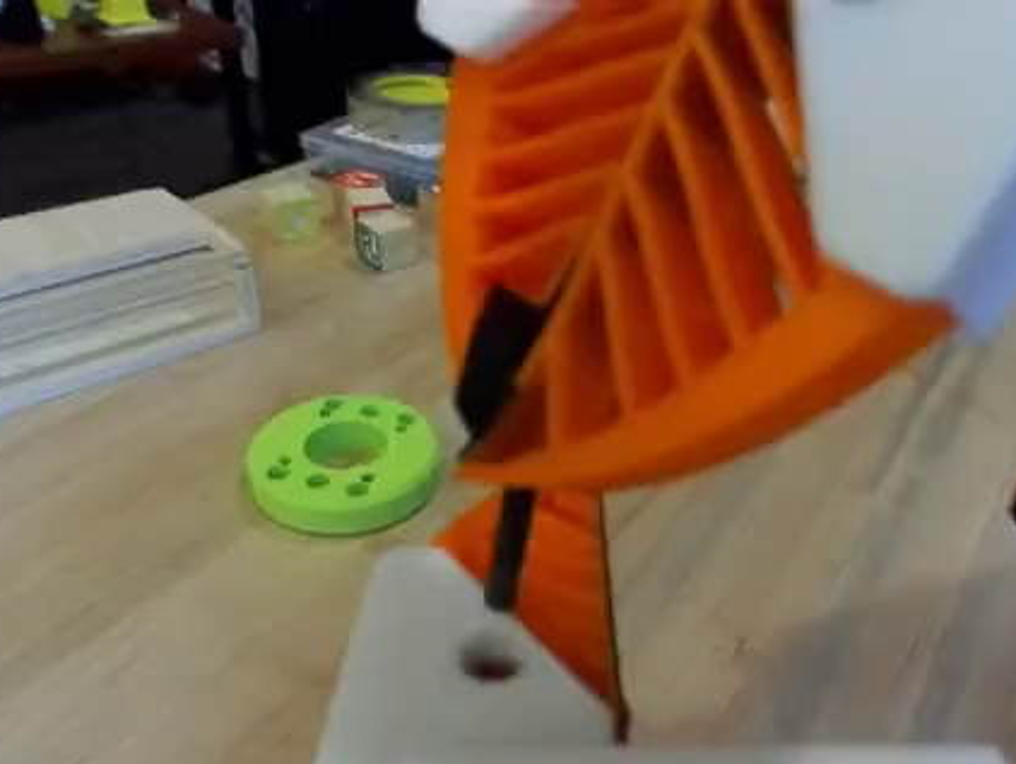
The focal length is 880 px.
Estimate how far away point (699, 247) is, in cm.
12.1
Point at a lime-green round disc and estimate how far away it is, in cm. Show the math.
Pixel: (343, 459)
Edges: (246, 465), (436, 465)
Span in the image = 436 - 246 = 190 px
True span: about 8.5 cm
Depth = focal length * true span / span in the image = 880 * 8.5 / 190 = 39.4 cm
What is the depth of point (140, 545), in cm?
37.9
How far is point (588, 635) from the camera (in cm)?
12.5
